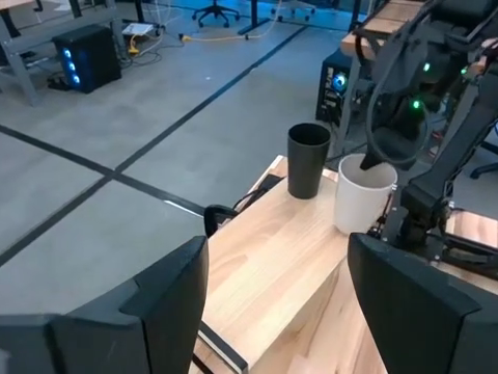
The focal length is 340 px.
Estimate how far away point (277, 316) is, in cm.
47.6
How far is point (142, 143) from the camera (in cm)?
258.0
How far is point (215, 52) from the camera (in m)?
3.946
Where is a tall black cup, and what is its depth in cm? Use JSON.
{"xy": [307, 159], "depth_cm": 58.6}
